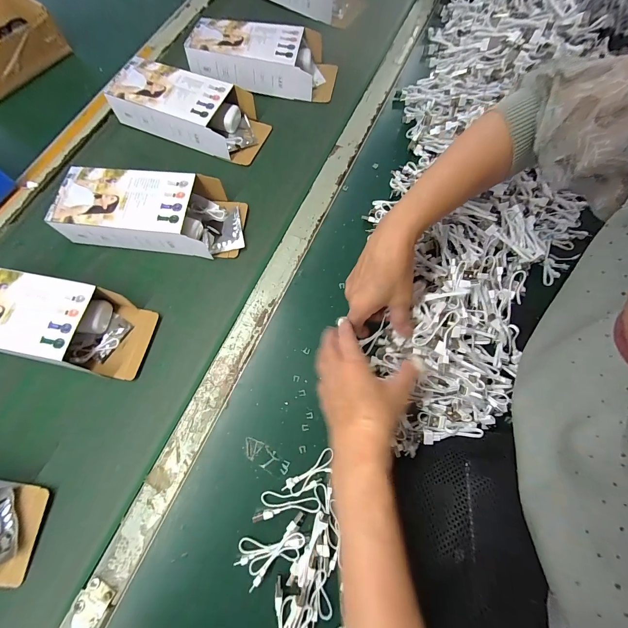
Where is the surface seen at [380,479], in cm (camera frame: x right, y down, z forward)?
(4.9, 12.2, 21.8)

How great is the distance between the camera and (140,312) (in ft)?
1.337

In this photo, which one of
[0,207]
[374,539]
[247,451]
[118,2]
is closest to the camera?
[374,539]

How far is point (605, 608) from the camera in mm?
172

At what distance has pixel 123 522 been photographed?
0.330 metres

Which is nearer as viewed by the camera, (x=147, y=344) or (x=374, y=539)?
(x=374, y=539)

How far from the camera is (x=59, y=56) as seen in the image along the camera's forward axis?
0.568 metres

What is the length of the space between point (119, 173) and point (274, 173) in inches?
8.88

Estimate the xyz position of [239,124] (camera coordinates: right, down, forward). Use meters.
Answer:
(-0.131, -0.335, 0.522)

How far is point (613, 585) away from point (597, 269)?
0.690ft

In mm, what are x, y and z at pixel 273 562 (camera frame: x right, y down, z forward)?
(-41, 255, 302)

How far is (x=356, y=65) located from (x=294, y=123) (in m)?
0.255

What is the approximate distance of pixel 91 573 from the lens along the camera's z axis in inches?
12.40

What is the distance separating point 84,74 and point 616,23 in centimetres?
103.1

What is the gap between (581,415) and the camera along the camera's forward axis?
242 mm

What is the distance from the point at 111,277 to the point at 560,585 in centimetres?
56.4

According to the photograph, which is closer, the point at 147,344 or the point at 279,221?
the point at 147,344

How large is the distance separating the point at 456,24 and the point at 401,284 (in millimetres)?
539

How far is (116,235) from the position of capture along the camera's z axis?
16.28 inches

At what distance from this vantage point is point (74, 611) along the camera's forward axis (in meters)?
0.301

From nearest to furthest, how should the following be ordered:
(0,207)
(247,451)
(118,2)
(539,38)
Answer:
(247,451)
(539,38)
(0,207)
(118,2)

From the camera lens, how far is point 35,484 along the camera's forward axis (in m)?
0.343
